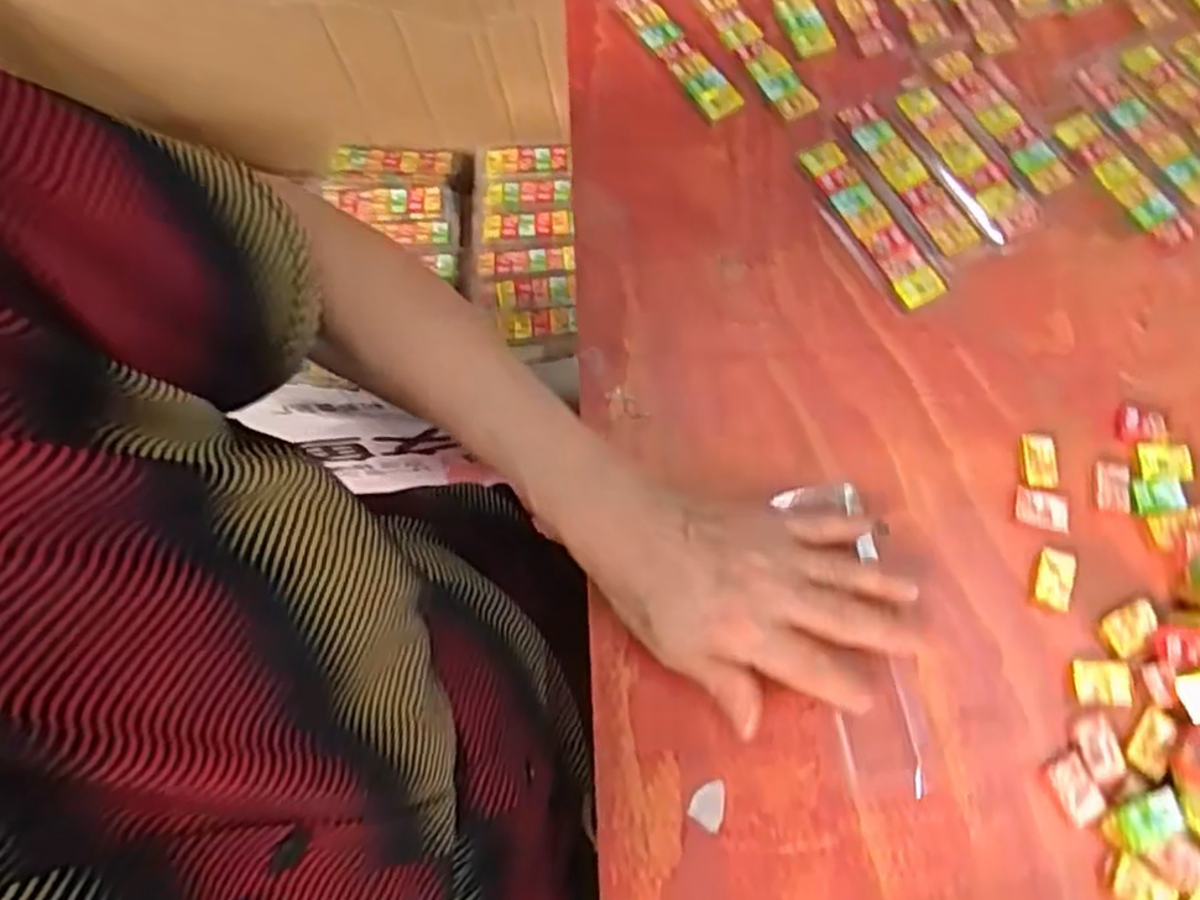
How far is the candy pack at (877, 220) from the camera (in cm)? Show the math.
Edge pixels: (807, 148), (929, 304)
True span ≈ 11.6 cm
Span in the image = √((929 − 807)² + (304 − 148)²) = 198 px
Focal length ≈ 790 px
Distance from the camera = focal length × true span ÷ span in the image = 790 × 11.6 ÷ 198 = 46.3 cm
